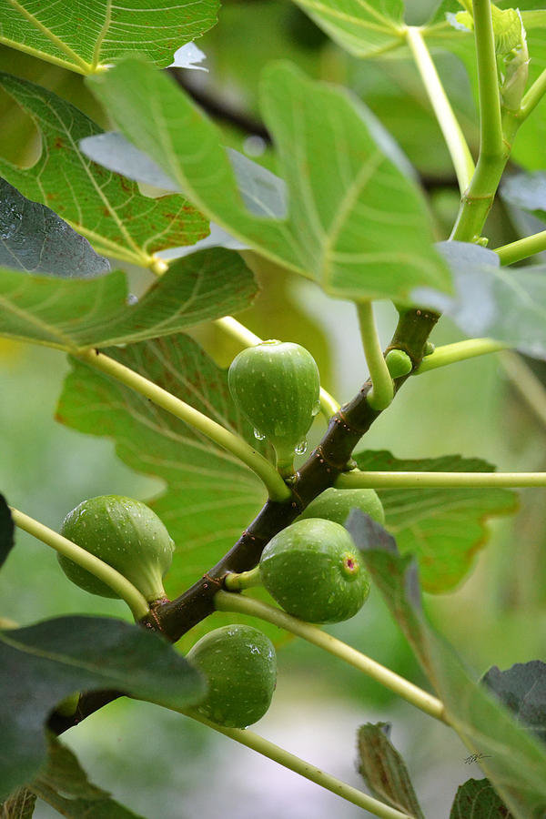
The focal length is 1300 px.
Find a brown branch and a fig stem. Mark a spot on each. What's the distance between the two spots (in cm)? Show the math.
Brown branch: at (274, 512), depth ≈ 49.0 cm
Fig stem: at (334, 650), depth ≈ 45.0 cm
Gap in the image plane ≈ 4.9 cm
Depth gap = 49.0 - 45.0 = 4.0 cm
Total distance = √(gap in the image plane² + depth gap²) = √(4.9² + 4.0²) = 6.3 cm
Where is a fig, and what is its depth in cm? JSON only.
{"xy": [277, 395], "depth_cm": 47.4}
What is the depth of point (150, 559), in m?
0.500
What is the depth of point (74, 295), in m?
0.416
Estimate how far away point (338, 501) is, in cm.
49.4
